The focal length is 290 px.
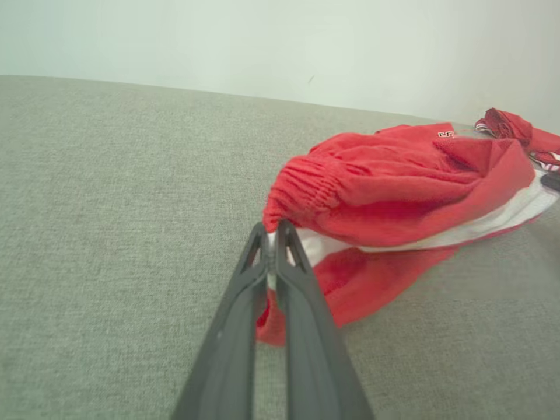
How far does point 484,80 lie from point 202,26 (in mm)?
661

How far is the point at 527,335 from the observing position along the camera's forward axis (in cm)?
19.3

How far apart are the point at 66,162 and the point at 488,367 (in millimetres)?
331

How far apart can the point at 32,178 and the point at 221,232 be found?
5.76 inches

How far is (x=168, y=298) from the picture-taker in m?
0.155

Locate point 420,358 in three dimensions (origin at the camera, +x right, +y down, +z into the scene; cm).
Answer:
(8.3, 8.8, 16.5)

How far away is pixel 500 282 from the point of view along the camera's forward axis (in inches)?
8.75

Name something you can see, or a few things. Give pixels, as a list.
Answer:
- garment (408, 186)

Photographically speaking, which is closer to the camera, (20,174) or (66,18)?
(20,174)

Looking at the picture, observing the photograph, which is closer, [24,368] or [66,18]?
[24,368]

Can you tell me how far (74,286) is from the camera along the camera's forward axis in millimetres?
148

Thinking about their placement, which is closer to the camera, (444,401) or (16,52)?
(444,401)

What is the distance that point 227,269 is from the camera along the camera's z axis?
176 mm

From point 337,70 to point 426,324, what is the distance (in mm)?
569

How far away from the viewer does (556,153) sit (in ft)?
1.429

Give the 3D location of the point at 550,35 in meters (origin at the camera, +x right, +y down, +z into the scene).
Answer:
(0.631, -0.409, 0.660)

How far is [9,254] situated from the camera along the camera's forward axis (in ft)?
0.499

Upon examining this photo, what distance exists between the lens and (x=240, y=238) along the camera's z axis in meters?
0.195
